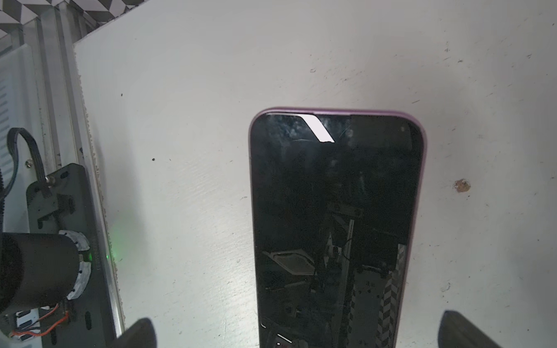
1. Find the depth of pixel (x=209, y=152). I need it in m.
Approximately 0.284 m.
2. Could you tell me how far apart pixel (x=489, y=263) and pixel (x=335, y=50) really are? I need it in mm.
Approximately 216 mm.
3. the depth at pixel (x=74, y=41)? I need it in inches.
Approximately 14.6 in.
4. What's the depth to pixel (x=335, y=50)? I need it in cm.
Approximately 27.1 cm.
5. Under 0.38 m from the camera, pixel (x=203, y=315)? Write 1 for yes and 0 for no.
1
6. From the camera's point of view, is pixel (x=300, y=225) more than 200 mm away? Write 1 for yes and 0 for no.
0
